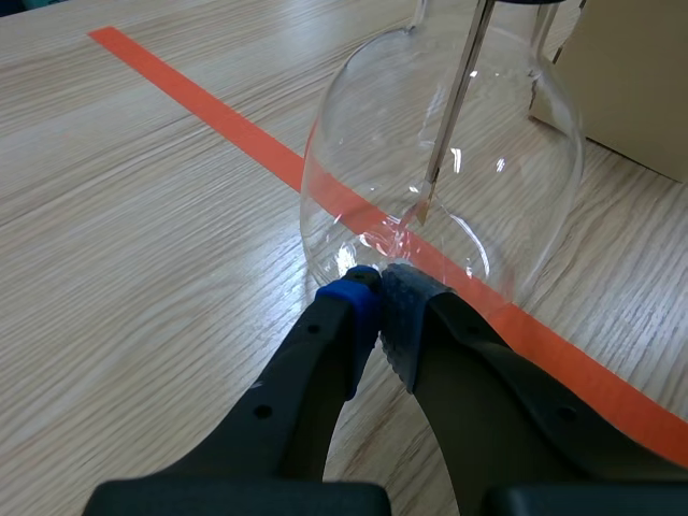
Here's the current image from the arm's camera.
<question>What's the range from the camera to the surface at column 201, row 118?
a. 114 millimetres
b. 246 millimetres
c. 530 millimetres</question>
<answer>b</answer>
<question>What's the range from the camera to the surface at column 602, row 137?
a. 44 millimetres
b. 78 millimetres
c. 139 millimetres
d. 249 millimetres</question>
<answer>d</answer>
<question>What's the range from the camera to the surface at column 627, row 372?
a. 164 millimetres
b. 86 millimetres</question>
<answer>a</answer>
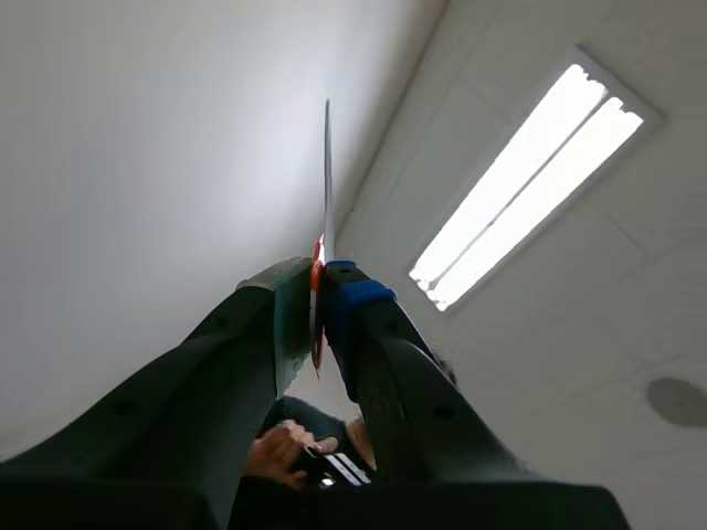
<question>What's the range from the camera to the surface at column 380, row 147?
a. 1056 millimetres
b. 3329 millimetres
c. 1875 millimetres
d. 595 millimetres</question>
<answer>c</answer>
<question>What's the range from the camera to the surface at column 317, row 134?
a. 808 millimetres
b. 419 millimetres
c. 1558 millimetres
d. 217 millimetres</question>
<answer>c</answer>
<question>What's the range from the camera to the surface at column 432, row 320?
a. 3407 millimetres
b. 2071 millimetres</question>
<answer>b</answer>
